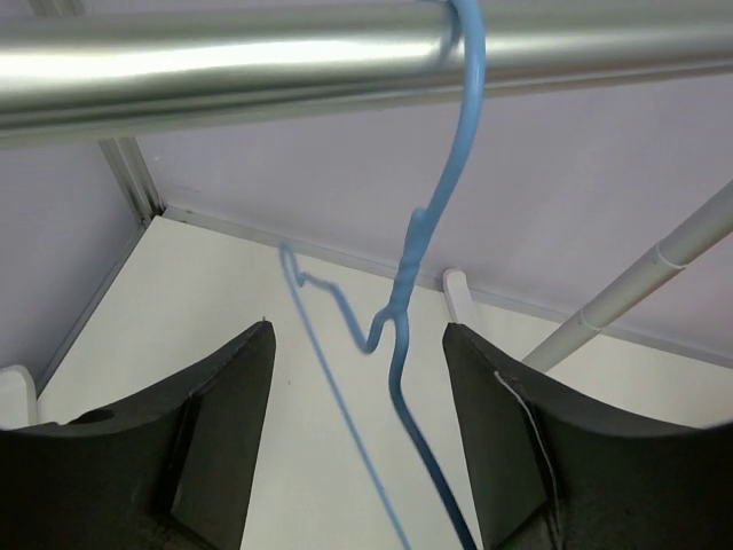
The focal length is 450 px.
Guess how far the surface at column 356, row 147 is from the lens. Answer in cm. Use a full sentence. Seen from the camera, the surface at column 356, row 147 lies at a depth of 49.6 cm.
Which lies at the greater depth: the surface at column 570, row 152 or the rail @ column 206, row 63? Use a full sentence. Depth comparison of the surface at column 570, row 152 and the rail @ column 206, row 63: the farther is the surface at column 570, row 152.
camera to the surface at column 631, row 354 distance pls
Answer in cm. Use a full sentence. Looking through the camera, the surface at column 631, row 354 is about 63.2 cm away.
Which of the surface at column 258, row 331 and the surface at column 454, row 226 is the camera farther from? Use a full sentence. Of the surface at column 258, row 331 and the surface at column 454, row 226, the camera is farther from the surface at column 454, row 226.
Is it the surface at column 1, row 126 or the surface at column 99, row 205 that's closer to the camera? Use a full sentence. Of the surface at column 1, row 126 and the surface at column 99, row 205, the lower depth value goes to the surface at column 1, row 126.
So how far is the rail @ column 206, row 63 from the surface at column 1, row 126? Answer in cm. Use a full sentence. Going straight from the rail @ column 206, row 63 to the surface at column 1, row 126 covers 3.6 cm.
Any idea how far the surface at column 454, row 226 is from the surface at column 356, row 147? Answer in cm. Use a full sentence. The estimated distance from the surface at column 356, row 147 to the surface at column 454, row 226 is 16.1 cm.
